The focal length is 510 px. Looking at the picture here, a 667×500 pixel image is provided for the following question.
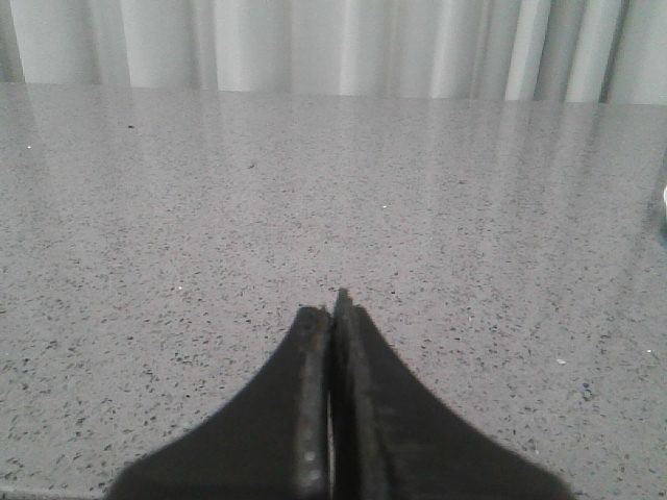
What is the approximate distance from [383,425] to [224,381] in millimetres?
155

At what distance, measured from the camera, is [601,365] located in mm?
228

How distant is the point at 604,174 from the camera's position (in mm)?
451

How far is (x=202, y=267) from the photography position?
293 mm

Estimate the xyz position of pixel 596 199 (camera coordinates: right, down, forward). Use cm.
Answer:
(20.4, -2.1, 40.1)

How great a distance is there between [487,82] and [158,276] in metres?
0.597

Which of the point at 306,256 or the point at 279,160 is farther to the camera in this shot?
the point at 279,160

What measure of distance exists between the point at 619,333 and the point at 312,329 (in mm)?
204

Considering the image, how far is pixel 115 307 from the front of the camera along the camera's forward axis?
0.839 feet

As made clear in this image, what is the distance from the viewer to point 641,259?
315 mm

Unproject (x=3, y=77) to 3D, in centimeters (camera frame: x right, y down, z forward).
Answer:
(-49.3, -22.2, 76.7)

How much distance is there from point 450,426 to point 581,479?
13.7 centimetres

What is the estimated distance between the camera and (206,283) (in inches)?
10.92

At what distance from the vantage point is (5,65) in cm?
76.0

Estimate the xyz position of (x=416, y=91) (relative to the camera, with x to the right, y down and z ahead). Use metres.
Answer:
(0.118, -0.196, 0.740)

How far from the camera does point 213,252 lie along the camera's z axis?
1.015 feet

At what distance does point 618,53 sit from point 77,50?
2.505 feet

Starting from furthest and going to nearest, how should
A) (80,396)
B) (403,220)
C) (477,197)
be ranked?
(477,197), (403,220), (80,396)

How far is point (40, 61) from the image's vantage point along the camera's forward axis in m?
0.729

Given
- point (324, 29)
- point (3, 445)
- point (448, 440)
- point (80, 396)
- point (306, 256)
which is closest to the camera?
point (448, 440)

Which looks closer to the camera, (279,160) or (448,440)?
(448,440)

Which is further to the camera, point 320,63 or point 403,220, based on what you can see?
point 320,63

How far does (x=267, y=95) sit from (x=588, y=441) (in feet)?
2.037
